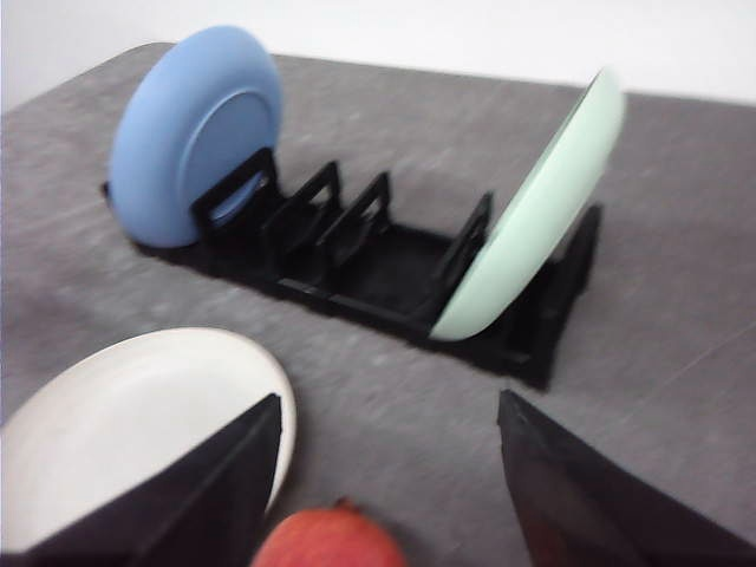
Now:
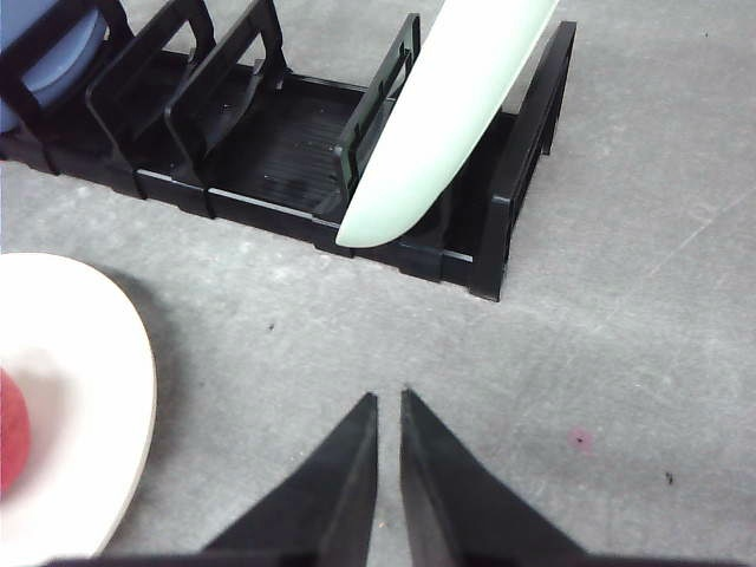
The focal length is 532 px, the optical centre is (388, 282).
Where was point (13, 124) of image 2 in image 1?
[194, 241]
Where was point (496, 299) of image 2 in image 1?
[545, 392]
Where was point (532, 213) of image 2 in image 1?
[572, 333]
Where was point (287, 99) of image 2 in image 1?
[387, 241]
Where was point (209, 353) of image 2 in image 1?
[324, 413]
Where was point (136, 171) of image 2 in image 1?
[279, 280]
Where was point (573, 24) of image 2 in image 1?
[602, 205]
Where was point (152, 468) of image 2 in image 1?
[279, 491]
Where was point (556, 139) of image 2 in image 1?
[590, 283]
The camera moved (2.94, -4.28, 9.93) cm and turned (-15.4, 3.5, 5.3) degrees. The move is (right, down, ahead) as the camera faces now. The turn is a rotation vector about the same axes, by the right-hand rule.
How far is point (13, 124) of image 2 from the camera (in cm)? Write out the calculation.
Same point in image 1: (194, 241)
Lens distortion: small
Without the rotation = (194, 241) rotated by (15.4, -3.5, -5.3) degrees = (134, 109)
Disparity in x = 134 - 13 = 121 px
Pixels from centre = 134 - 388 = -254 px
Depth = (focal length * move right - pixels from centre * move ahead) / disparity = (532 * 2.94 - (-254) * 9.93) / 121 = (1564.08 - (-2522.22)) / 121 = 4086.3 / 121 = 33.8 cm
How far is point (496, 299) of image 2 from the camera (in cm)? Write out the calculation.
Same point in image 1: (545, 392)
Lens distortion: small
Without the rotation = (545, 392) rotated by (15.4, -3.5, -5.3) degrees = (511, 234)
Disparity in y = 234 - 299 = -65 px
Pixels from centre = 234 - 282 = -48 px
Depth = (focal length * move down - pixels from centre * move ahead) / disparity = (532 * (-4.28) - (-48) * 9.93) / (-65) = (-2276.96 - (-476.64)) / (-65) = -1800.32 / (-65) = 27.7 cm
